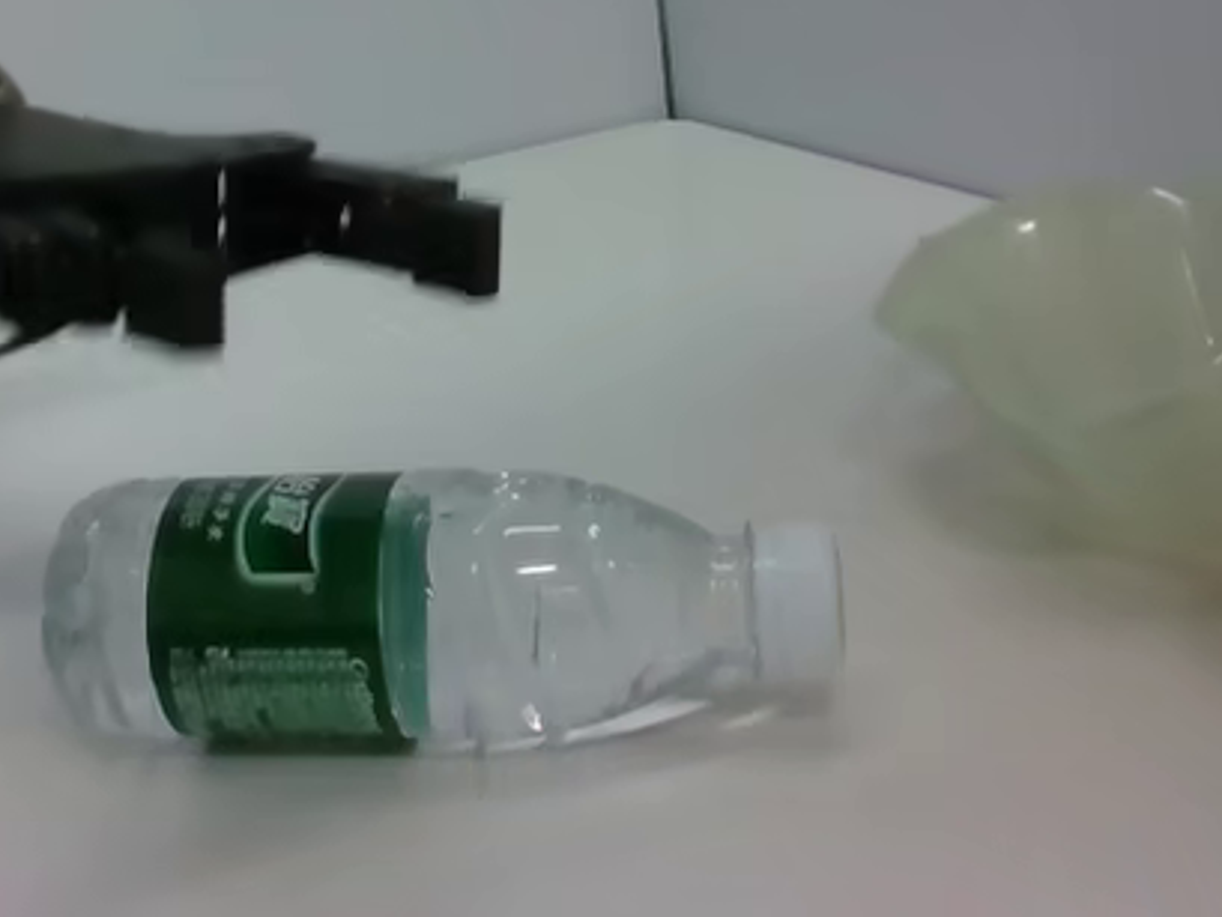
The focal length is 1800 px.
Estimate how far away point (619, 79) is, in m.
0.990
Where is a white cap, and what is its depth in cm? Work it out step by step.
Location: (799, 566)
Edges: (792, 523), (804, 690)
Size in the image = √((804 - 792)² + (690 - 523)²) = 167 px
True size ≈ 3.5 cm
Distance from the camera = focal length · true size / size in the image = 1800 · 3.5 / 167 = 37.7 cm
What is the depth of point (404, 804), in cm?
39.2
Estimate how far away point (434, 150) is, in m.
0.962
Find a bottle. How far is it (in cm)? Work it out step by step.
Location: (467, 610)
Edges: (46, 600), (841, 619)
Size in the image = √((841 - 46)² + (619 - 600)²) = 795 px
True size ≈ 17.6 cm
Distance from the camera = focal length · true size / size in the image = 1800 · 17.6 / 795 = 39.8 cm
